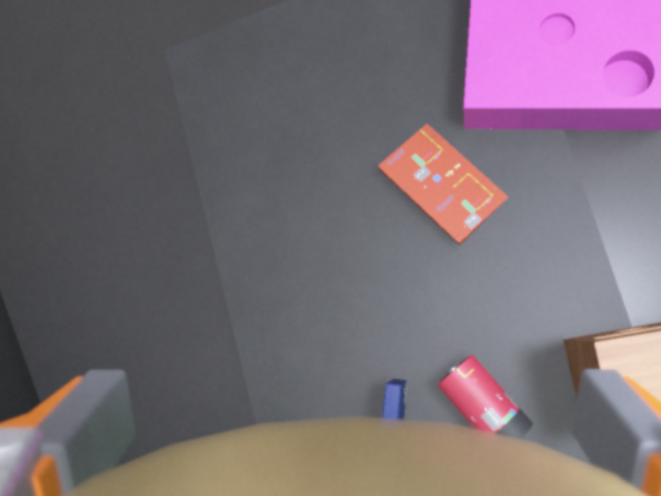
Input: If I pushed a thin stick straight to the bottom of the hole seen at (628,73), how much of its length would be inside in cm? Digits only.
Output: 1.4
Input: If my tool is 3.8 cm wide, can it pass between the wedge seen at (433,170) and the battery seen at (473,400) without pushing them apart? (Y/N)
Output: Y
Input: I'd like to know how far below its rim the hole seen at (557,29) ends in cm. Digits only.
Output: 0.5
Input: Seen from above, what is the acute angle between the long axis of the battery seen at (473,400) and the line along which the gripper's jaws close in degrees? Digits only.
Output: 49
